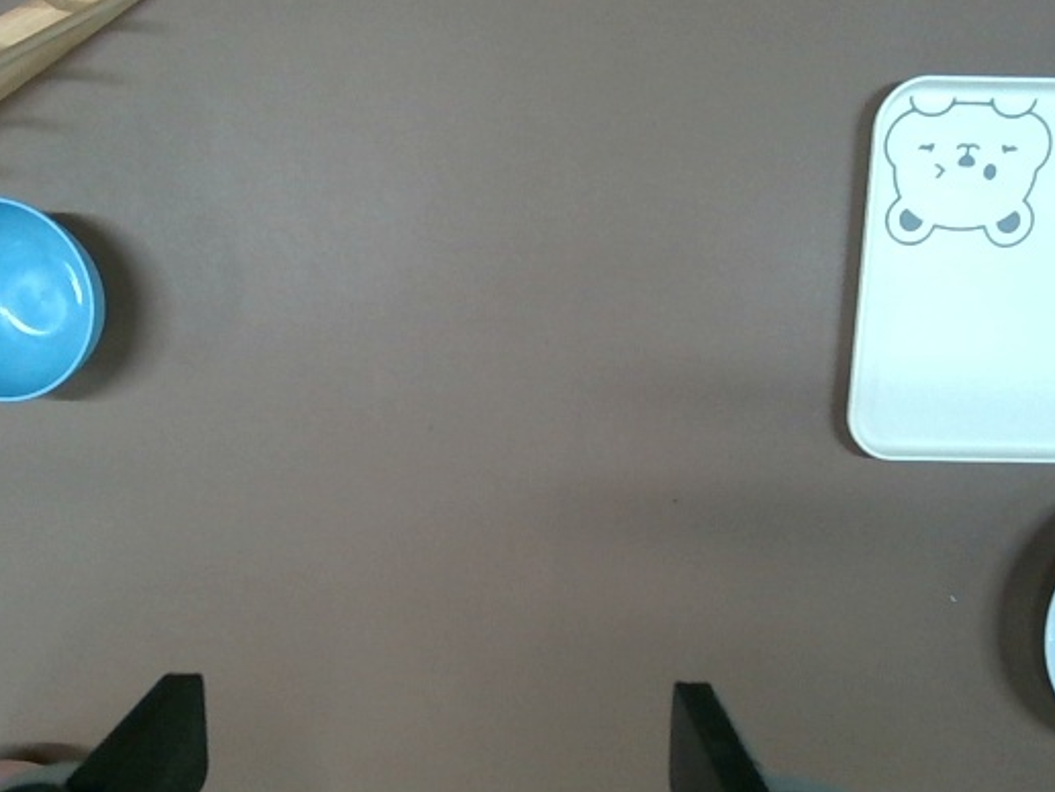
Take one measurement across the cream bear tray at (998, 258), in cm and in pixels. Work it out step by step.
Physical span ≈ 26.9 cm
Edges: (992, 78), (992, 459)
Apparent span = 459 - 78 = 381 px
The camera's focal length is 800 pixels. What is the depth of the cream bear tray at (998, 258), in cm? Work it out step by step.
Distance = focal length · physical span / apparent span = 800 · 26.9 / 381 = 56.5 cm
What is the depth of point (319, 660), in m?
0.617
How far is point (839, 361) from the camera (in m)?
0.577
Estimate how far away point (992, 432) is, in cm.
58.1
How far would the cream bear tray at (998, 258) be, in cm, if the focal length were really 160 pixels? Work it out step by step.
Distance = focal length · physical span / apparent span = 160 · 26.9 / 381 = 11.3 cm
